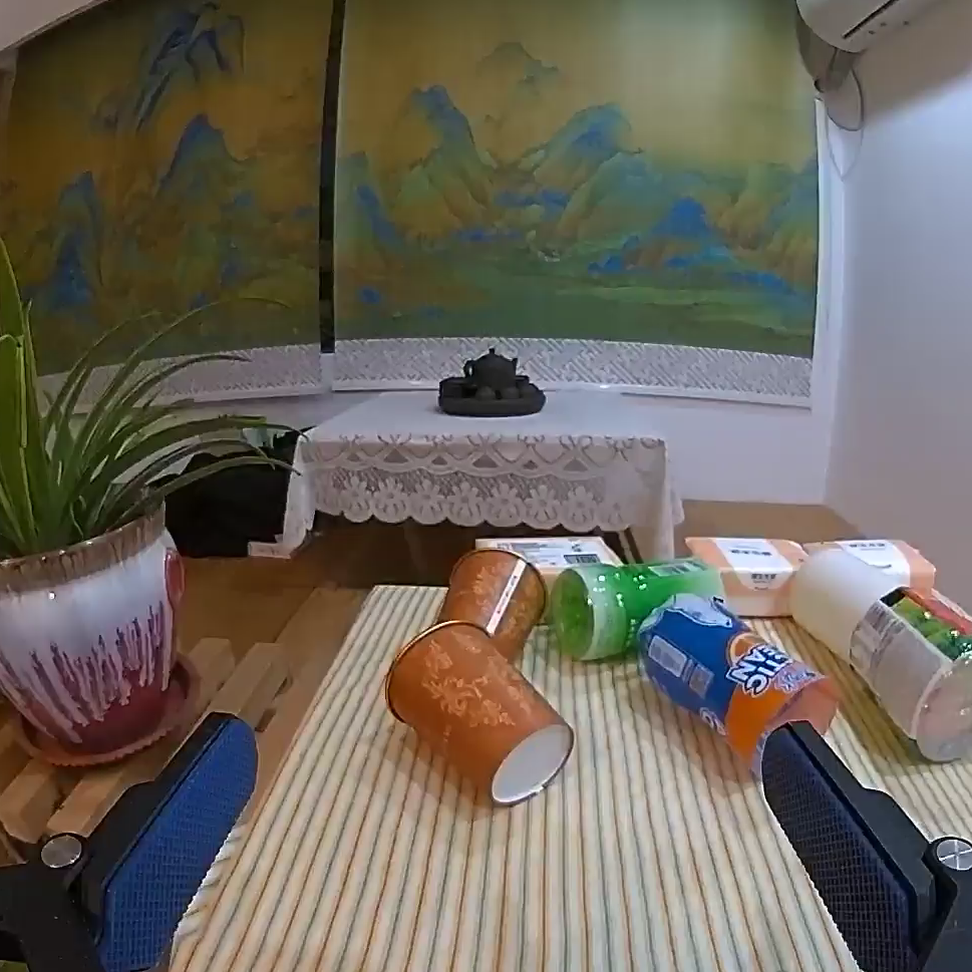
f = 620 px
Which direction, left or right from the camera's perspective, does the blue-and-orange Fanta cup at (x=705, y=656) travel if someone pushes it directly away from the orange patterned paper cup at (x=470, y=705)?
Right
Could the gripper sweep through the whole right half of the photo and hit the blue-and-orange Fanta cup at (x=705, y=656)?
Yes
